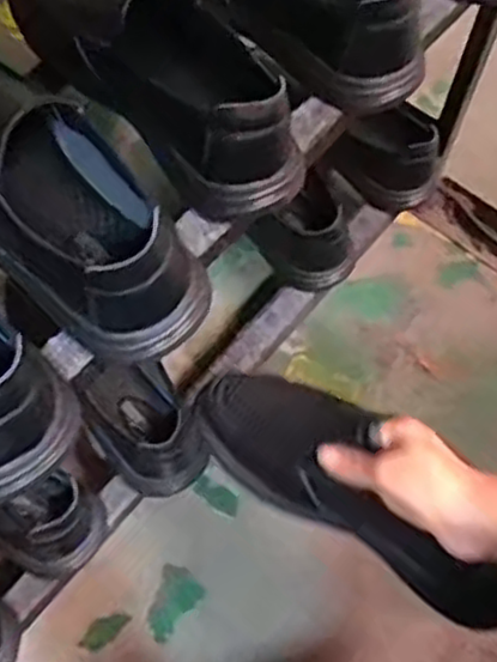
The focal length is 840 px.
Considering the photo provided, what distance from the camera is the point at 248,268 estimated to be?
979mm

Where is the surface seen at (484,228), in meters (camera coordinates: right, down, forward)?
(0.286, -0.125, 1.010)

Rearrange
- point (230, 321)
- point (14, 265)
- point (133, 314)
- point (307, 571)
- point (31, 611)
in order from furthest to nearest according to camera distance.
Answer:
point (230, 321) → point (307, 571) → point (31, 611) → point (14, 265) → point (133, 314)

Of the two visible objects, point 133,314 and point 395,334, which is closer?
point 133,314

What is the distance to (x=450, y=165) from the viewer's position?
1089mm

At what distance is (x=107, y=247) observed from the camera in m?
0.506

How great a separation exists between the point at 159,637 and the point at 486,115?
0.753m

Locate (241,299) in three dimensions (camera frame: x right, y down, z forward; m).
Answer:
(-0.008, -0.036, 0.964)

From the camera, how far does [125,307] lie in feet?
1.494

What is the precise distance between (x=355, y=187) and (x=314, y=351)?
188 mm

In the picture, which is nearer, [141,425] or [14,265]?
[14,265]

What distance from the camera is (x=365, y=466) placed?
54.5 centimetres

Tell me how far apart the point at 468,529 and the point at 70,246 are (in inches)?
11.35

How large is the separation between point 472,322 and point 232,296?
281 millimetres

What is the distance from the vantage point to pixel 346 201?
0.925 m

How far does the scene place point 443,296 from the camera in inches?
38.62

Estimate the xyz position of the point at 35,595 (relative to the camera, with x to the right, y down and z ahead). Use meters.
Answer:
(-0.182, 0.225, 0.729)

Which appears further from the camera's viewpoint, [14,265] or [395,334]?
[395,334]

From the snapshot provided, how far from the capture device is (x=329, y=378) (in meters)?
0.936

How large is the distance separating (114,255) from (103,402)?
29.3 centimetres

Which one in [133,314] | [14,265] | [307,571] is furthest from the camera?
[307,571]

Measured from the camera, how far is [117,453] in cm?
74.3

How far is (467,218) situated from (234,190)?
56.3 centimetres
